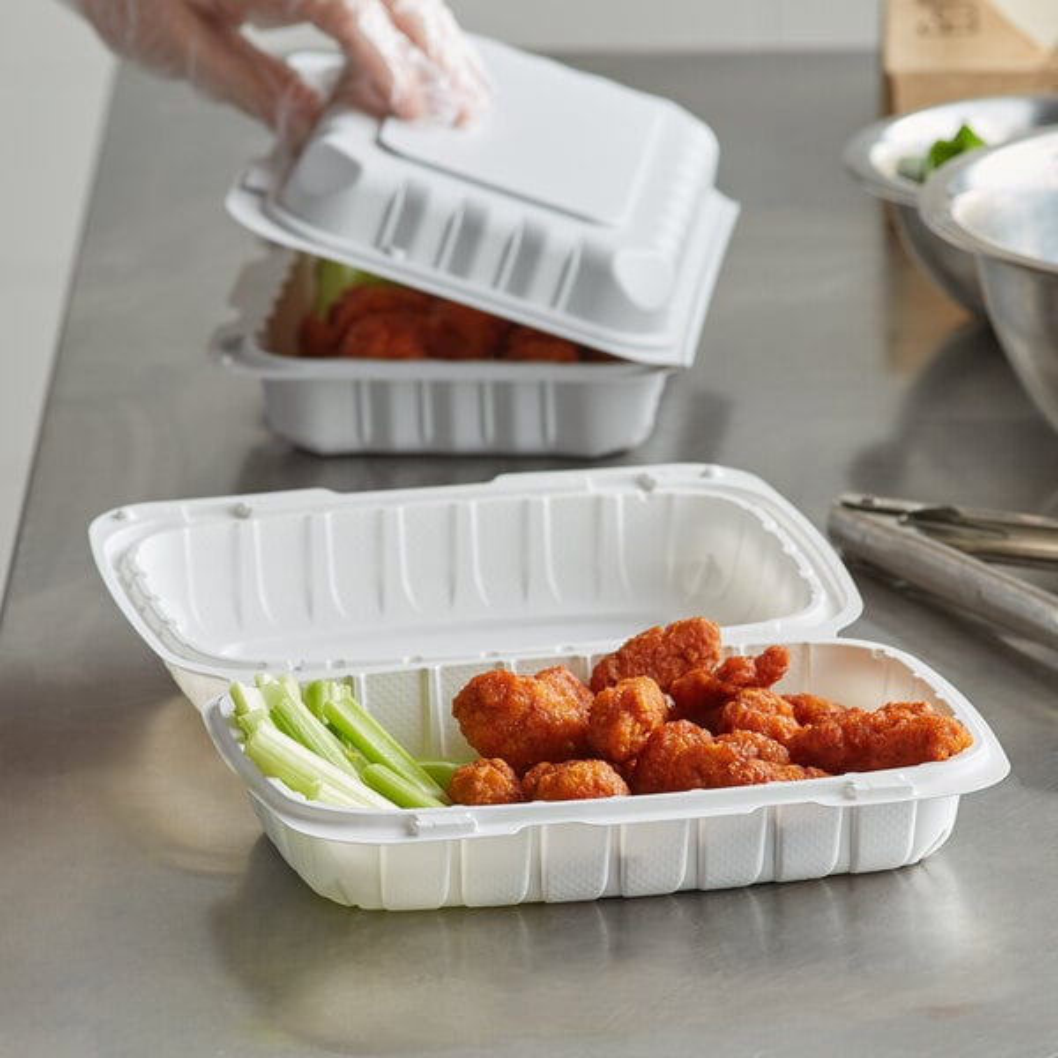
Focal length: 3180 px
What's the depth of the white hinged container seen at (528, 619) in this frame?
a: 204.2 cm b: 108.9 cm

b: 108.9 cm

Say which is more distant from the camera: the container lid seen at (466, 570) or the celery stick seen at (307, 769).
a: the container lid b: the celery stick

a: the container lid

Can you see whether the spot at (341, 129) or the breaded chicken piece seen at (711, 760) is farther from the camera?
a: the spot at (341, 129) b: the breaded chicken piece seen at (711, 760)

a: the spot at (341, 129)

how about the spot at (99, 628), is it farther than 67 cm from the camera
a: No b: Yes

b: Yes

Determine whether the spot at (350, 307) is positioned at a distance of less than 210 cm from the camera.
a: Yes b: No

a: Yes

